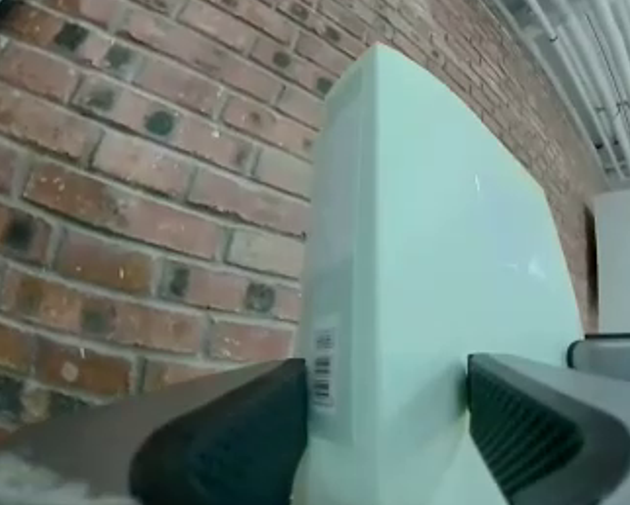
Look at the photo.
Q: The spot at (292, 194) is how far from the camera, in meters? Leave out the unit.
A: 0.418
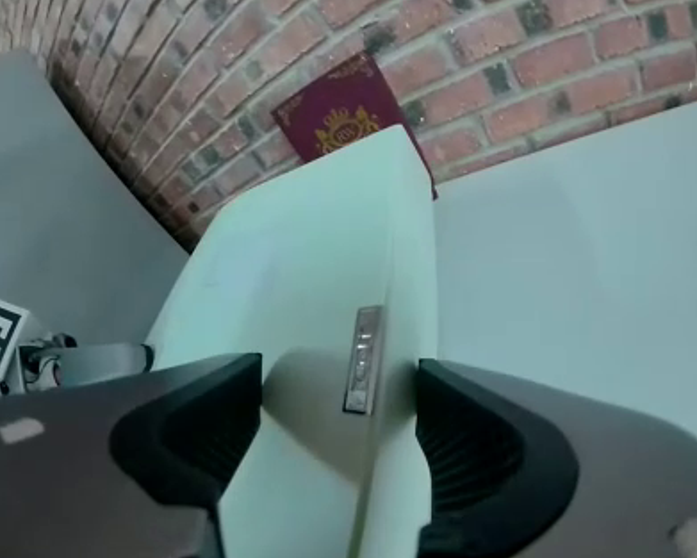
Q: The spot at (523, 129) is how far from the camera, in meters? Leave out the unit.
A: 0.287
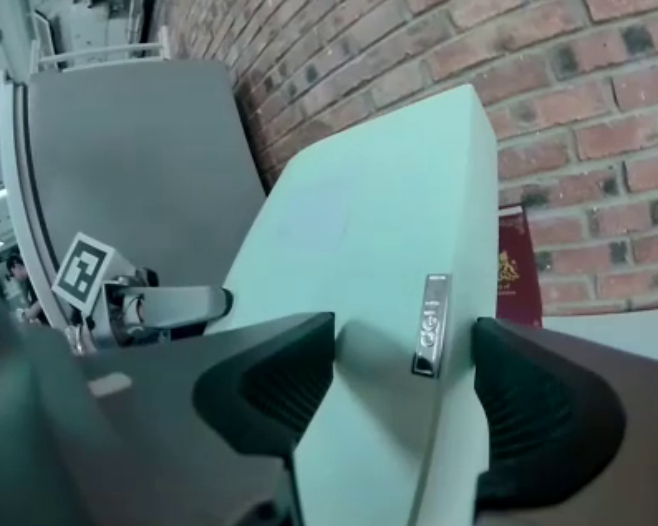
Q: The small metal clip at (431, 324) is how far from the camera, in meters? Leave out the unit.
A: 0.085
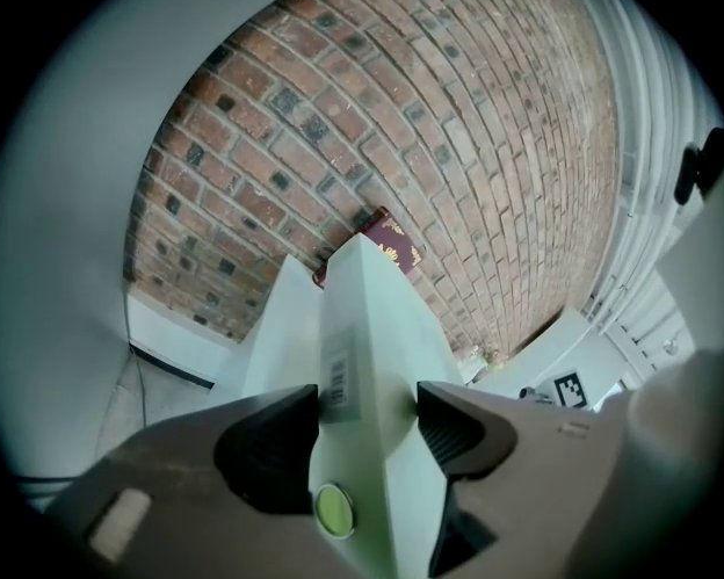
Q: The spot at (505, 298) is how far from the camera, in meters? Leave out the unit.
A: 0.677
